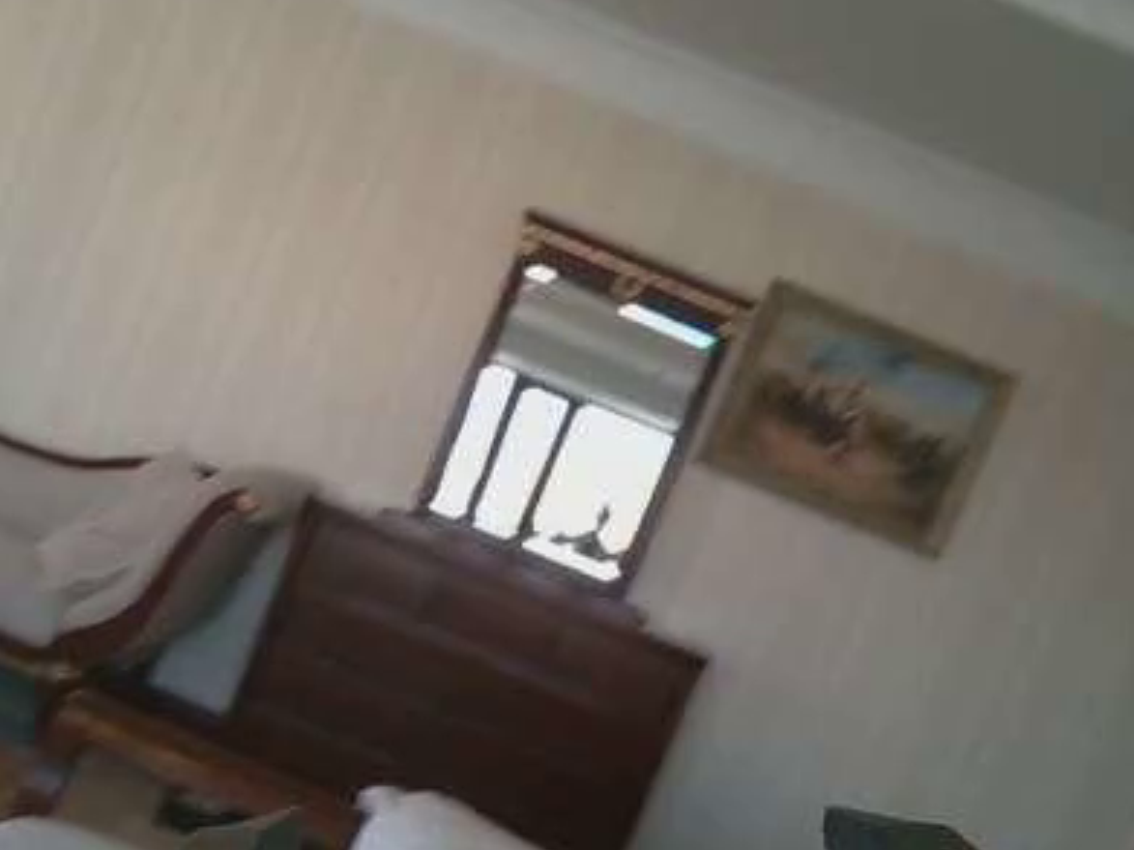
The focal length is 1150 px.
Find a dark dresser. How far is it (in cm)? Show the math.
Position in the image: (424, 662)
Endpoints: (269, 612), (655, 765)
Apparent size = √((655 − 269)² + (765 − 612)²) = 415 px
Real size ≈ 111.4 cm
Depth = focal length × real size / apparent size = 1150 × 111.4 / 415 = 308.7 cm
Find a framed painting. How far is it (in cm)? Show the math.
Position in the image: (862, 422)
Endpoints: (734, 367), (978, 469)
Apparent size = √((978 − 734)² + (469 − 367)²) = 264 px
Real size ≈ 80.0 cm
Depth = focal length × real size / apparent size = 1150 × 80.0 / 264 = 348.5 cm
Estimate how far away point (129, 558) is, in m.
2.925
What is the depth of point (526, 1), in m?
3.369
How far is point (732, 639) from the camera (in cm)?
351.2
